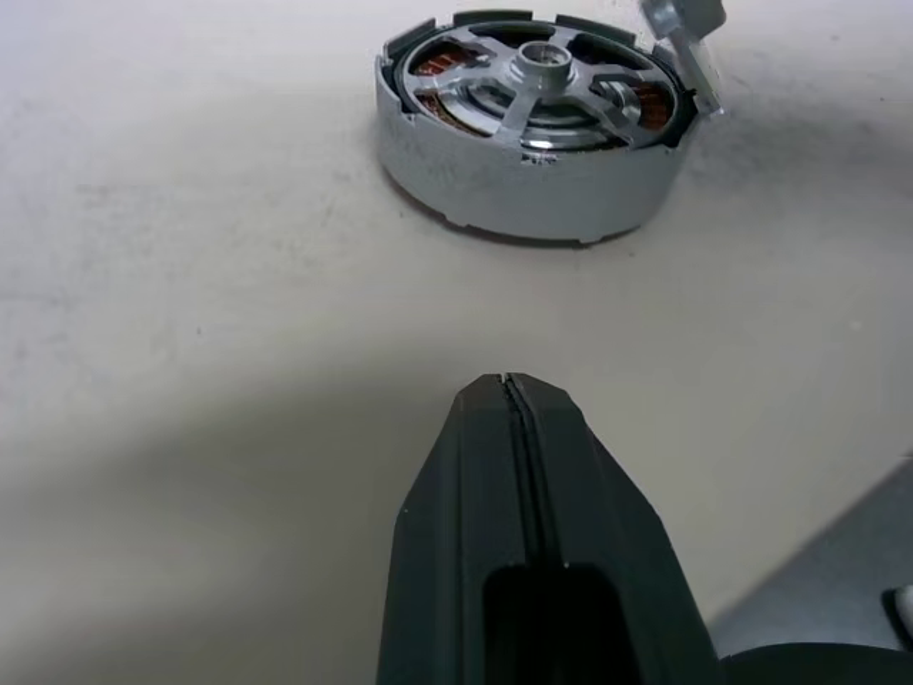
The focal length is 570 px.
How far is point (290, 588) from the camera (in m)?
0.088
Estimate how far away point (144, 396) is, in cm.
11.0
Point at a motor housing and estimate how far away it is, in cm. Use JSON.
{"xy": [529, 171], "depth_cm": 13.7}
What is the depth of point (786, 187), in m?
0.182
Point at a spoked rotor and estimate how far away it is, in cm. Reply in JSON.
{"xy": [538, 79], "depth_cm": 15.4}
